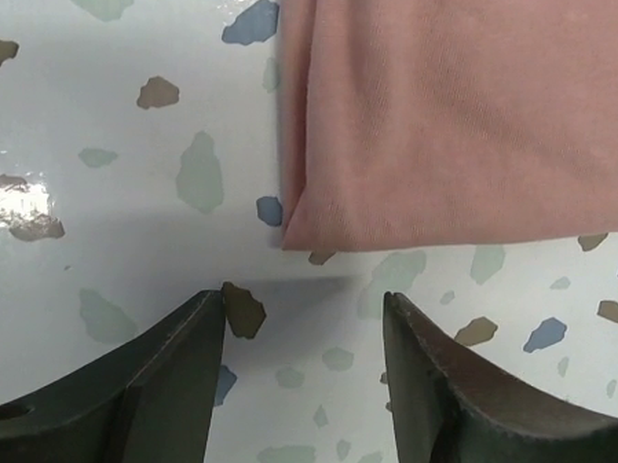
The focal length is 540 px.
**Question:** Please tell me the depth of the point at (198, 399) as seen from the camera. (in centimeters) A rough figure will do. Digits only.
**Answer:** 12

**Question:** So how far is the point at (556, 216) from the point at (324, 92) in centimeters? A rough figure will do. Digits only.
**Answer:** 9

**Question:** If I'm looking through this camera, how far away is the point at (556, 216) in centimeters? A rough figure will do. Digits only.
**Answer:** 18

